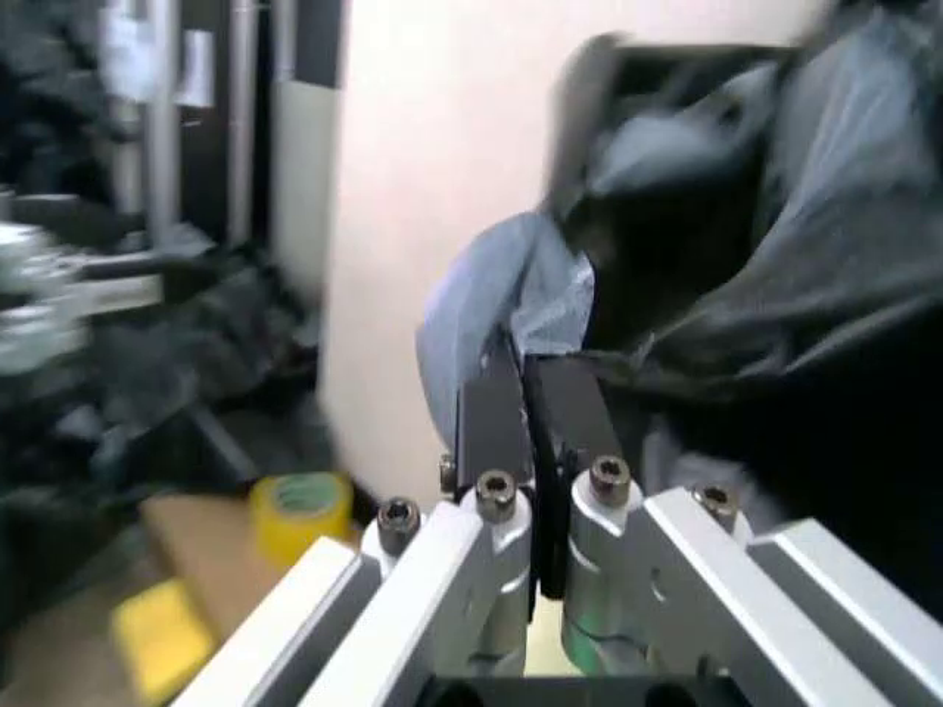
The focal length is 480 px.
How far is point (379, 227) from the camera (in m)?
0.69
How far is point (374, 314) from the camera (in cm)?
71.4
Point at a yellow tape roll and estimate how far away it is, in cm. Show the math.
Location: (280, 523)
Edge pixels: (254, 525), (350, 513)
Span in the image = √((350 - 254)² + (525 - 513)²) = 97 px
Physical span ≈ 11.9 cm
Depth = focal length × physical span / span in the image = 480 × 11.9 / 97 = 58.9 cm
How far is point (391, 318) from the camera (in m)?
0.69
